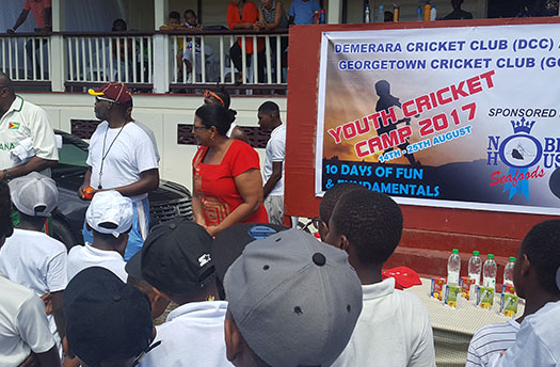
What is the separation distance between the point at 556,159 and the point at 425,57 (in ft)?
3.72

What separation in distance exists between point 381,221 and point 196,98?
348 inches

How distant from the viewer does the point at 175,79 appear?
11498 millimetres

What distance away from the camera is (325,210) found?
2959mm

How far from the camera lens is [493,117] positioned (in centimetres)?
470

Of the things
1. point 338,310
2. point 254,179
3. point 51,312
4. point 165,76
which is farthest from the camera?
point 165,76

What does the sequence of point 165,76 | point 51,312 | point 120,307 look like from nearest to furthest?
point 120,307, point 51,312, point 165,76

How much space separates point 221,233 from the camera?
238cm

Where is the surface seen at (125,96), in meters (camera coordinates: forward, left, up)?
(4.93, 1.15, 0.65)

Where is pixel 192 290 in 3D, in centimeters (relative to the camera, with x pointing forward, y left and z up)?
(226, 30, -37)

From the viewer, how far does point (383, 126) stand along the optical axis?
500cm

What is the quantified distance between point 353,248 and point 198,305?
1.90 feet

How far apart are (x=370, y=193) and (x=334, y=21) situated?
8.10 metres

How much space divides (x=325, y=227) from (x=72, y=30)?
12.3 meters

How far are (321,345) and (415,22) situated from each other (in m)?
4.10

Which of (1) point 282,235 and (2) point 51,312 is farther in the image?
(2) point 51,312

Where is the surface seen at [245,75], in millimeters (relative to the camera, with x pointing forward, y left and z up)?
(11058, 566, 1786)

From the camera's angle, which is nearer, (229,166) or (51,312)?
(51,312)

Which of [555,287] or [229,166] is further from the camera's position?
[229,166]

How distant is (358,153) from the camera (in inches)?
200

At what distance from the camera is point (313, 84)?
524 cm

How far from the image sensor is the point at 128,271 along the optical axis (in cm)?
244

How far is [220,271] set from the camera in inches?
88.2
